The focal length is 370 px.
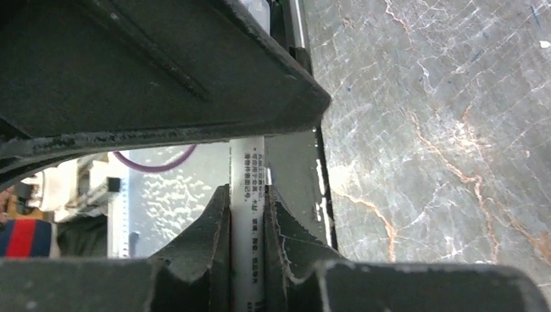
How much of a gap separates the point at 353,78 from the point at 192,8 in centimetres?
22.2

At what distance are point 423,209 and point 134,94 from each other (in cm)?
21.1

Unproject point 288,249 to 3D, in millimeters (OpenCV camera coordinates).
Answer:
(3, 21, 83)

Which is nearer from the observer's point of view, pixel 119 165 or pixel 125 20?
pixel 125 20

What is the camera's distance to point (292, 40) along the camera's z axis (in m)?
0.352

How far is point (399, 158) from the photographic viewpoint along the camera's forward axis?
0.260m

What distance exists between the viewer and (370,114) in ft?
0.923

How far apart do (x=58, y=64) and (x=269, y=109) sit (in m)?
0.053

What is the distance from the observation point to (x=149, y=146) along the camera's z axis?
0.089 metres

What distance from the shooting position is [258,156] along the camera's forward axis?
0.114 m

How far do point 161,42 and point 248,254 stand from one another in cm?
6.4

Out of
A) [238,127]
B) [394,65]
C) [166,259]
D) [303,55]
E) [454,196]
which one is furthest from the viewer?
[303,55]

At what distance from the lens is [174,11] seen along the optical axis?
90mm

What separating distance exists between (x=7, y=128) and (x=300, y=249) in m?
0.068

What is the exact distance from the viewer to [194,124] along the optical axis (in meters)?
0.094

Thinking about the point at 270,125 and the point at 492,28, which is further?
the point at 492,28

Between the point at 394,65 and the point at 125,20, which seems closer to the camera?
the point at 125,20

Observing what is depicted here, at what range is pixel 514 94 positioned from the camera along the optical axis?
211 millimetres

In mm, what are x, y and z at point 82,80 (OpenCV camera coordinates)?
(-45, -18, 82)

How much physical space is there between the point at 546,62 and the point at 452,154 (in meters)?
0.068

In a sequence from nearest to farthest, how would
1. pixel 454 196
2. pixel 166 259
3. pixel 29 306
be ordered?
pixel 29 306 → pixel 166 259 → pixel 454 196

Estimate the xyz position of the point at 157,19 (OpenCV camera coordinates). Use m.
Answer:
(-0.029, -0.034, 0.088)

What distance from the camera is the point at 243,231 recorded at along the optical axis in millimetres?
110
